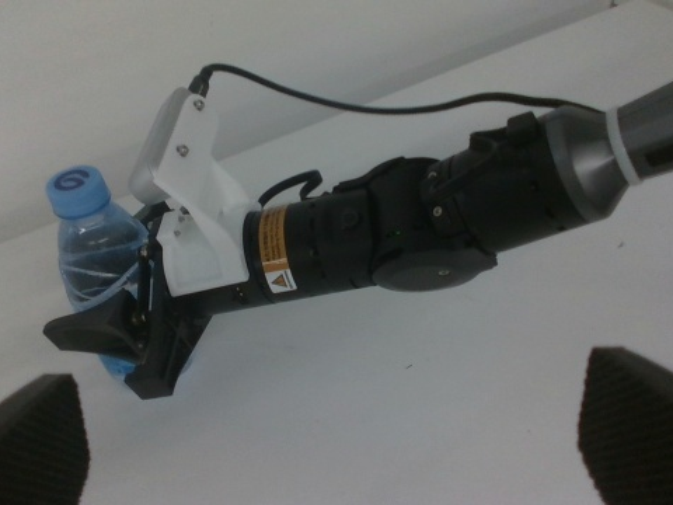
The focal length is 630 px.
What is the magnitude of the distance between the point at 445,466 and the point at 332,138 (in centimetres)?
36.5

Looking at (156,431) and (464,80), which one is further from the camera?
(464,80)

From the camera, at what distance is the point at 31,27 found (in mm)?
511

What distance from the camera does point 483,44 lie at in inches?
32.90

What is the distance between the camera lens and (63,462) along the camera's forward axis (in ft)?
0.283

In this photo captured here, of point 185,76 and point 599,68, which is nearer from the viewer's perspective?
point 185,76

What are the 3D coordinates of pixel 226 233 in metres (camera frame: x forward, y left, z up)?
(0.341, 0.060, 0.010)

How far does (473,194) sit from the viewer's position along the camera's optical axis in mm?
312

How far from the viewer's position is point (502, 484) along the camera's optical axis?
0.419 meters

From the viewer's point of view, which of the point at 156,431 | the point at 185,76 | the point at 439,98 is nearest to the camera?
the point at 156,431

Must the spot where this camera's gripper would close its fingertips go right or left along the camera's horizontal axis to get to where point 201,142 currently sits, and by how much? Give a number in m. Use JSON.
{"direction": "left", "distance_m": 0.073}

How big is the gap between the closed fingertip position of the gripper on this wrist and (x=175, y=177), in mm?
227

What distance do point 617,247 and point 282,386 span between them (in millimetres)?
319

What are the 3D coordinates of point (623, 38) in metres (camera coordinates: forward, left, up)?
(0.789, -0.347, 0.260)

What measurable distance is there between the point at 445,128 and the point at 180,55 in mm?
281

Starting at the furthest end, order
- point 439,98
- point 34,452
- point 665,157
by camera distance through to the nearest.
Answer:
point 439,98
point 665,157
point 34,452

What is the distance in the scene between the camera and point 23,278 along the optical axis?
53.5cm

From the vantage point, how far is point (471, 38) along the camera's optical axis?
0.817 m

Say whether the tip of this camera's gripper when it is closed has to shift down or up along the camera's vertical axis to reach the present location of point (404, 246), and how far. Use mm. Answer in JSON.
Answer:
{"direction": "up", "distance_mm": 32}

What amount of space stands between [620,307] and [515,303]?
0.271 ft

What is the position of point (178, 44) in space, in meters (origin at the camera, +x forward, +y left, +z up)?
(0.595, 0.149, 0.196)

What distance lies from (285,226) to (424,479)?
197 millimetres

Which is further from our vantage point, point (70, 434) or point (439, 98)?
point (439, 98)

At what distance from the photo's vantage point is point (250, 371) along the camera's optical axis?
1.556ft

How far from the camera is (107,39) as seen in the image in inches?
21.84

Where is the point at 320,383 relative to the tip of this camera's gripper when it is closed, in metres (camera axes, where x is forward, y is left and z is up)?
(0.350, 0.011, -0.068)

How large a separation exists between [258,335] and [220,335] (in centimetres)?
3.0
